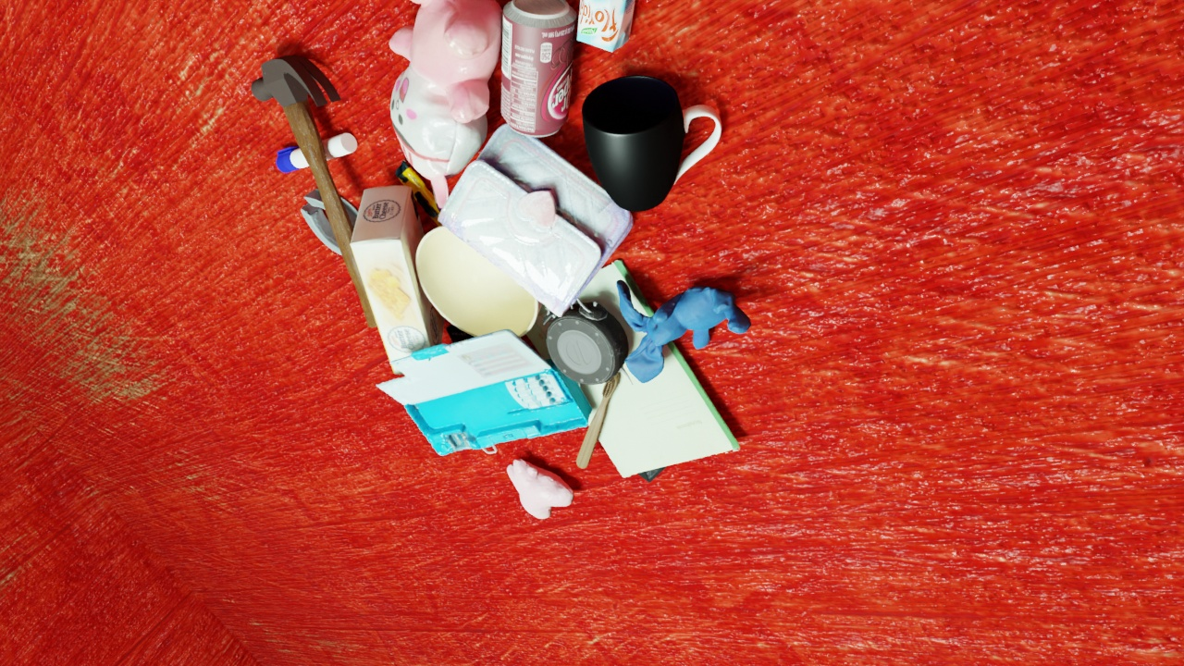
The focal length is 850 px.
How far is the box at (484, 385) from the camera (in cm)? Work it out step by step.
Edge pixels: (378, 385), (591, 409)
Actual size across the view ≈ 25.5 cm
Size in the image = √((591 - 378)² + (409 - 385)²) = 214 px
Depth = focal length × actual size / size in the image = 850 × 25.5 / 214 = 101.3 cm
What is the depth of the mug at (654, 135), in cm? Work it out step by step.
Edge pixels: (584, 134), (721, 134)
Actual size across the view ≈ 12.1 cm
Size in the image = 721 - 584 = 137 px
Depth = focal length × actual size / size in the image = 850 × 12.1 / 137 = 75.1 cm
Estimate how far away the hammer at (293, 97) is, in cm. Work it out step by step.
Edge pixels: (254, 81), (376, 326)
Actual size across the view ≈ 32.0 cm
Size in the image = √((376 - 254)² + (326 - 81)²) = 274 px
Depth = focal length × actual size / size in the image = 850 × 32.0 / 274 = 99.3 cm
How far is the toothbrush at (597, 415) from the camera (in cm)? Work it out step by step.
Edge pixels: (614, 375), (579, 467)
Actual size across the view ≈ 11.9 cm
Size in the image = √((614 - 579)² + (467 - 375)²) = 98 px
Depth = focal length × actual size / size in the image = 850 × 11.9 / 98 = 103.2 cm
